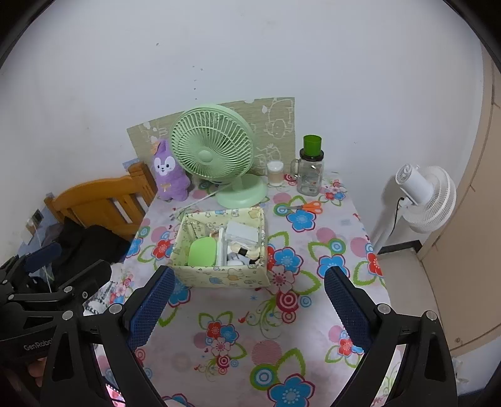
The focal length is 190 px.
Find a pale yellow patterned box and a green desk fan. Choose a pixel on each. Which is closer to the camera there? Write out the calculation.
Pale yellow patterned box: at (195, 225), depth ≈ 47.6 cm
Green desk fan: at (211, 139), depth ≈ 38.3 cm
Depths: 38.3 < 47.6
Answer: green desk fan
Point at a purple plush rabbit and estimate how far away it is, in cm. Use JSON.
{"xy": [173, 182], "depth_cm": 61.4}
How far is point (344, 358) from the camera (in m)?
0.257
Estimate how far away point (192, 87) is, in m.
0.481
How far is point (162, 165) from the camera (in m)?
0.590
